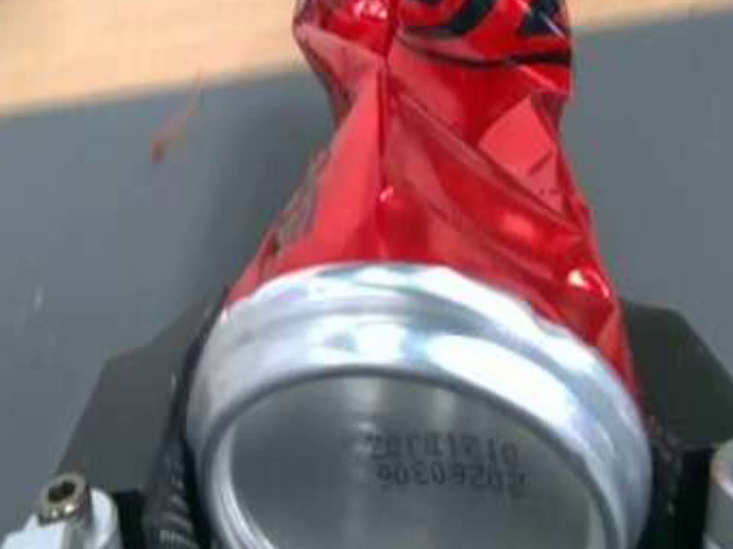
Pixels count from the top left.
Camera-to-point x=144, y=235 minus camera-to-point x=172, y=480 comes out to nine centimetres.
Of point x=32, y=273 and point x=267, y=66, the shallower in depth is point x=32, y=273.
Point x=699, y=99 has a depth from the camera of twenty centimetres.
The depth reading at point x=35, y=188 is twenty-one centimetres.
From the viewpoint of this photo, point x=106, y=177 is twenty-one centimetres away.
